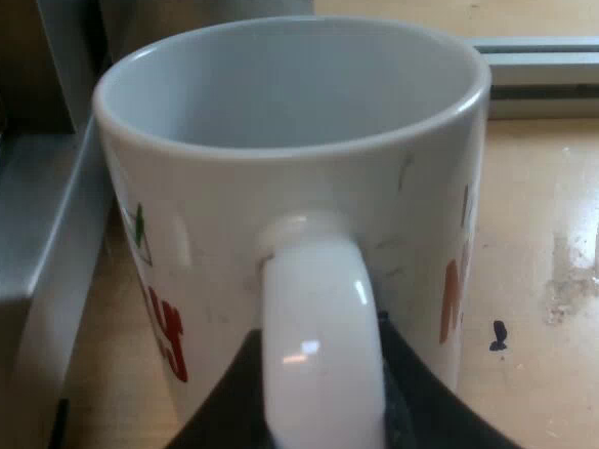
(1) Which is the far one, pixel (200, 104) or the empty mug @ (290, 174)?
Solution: The farther one is pixel (200, 104).
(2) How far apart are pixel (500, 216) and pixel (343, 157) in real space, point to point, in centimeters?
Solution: It comes to 17.0 cm.
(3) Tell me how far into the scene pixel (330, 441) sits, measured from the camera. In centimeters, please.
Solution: 7.8 cm from the camera.
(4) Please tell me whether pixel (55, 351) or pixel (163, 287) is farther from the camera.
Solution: Probably pixel (55, 351).
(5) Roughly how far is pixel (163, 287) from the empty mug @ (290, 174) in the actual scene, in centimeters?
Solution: 4.2 cm
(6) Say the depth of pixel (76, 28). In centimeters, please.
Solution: Its depth is about 21.6 cm.
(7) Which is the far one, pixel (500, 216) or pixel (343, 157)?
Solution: I'd go with pixel (500, 216).
